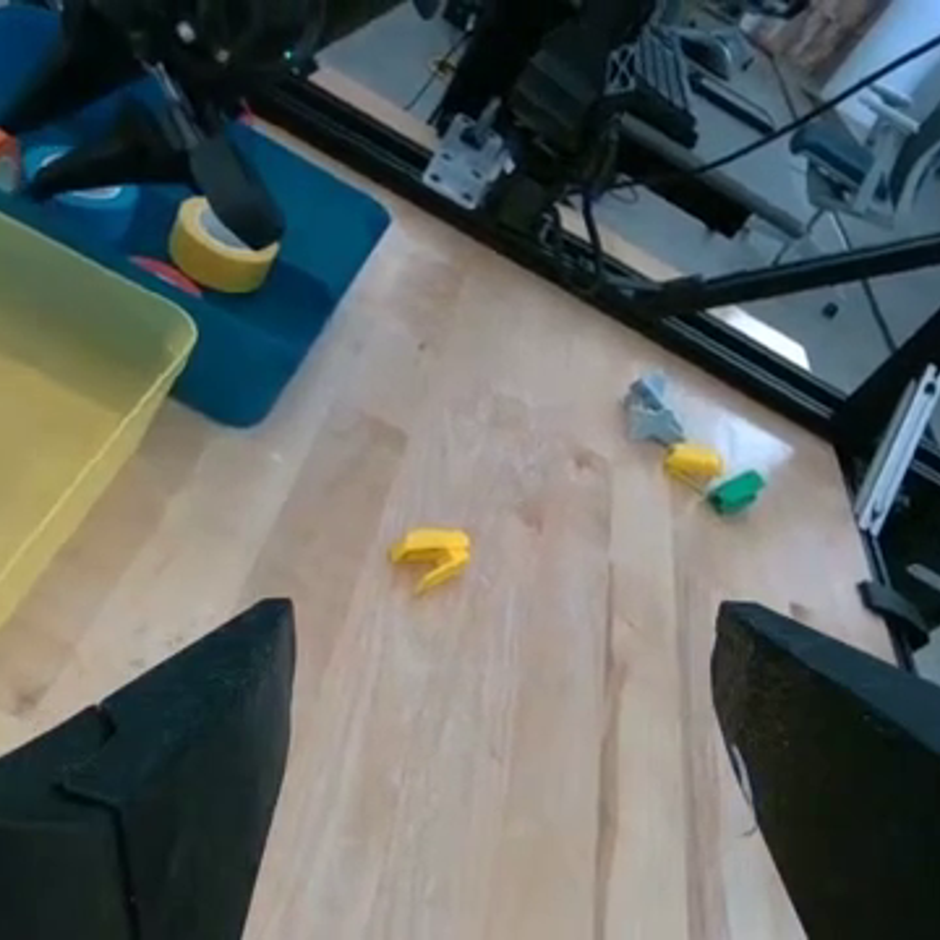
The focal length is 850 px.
Q1. To back off from the blue roll near [95, 210], should the gripper slide right or left?
[A] left
[B] right
A1. B

Q2. left or right: which way must the yellow roll near [212, 257] be moved to line up with the gripper?
[A] left
[B] right
A2. B

Q3. Would the fingertips stop short of being level with the yellow roll near [212, 257] if the gripper moved 800 mm the way it points?
[A] Yes
[B] No
A3. B

Q4. Quick one: down or up in the image to get the gripper clear of the blue roll near [95, 210]?
[A] down
[B] up
A4. A

